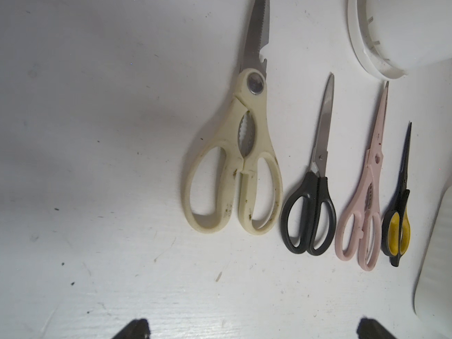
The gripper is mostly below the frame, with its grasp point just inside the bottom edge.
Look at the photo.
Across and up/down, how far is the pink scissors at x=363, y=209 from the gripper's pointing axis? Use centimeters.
12.4 right, 4.4 down
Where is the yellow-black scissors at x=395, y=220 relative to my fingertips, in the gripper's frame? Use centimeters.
18.1 right, 7.3 down, 19.2 forward
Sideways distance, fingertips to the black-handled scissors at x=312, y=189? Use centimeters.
5.5 right
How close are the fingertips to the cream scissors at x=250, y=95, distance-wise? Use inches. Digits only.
5.8
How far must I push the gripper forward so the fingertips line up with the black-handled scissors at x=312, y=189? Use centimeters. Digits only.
13.9
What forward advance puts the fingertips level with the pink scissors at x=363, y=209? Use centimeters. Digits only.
17.0
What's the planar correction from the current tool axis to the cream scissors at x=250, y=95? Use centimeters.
0.4 left, 7.3 up
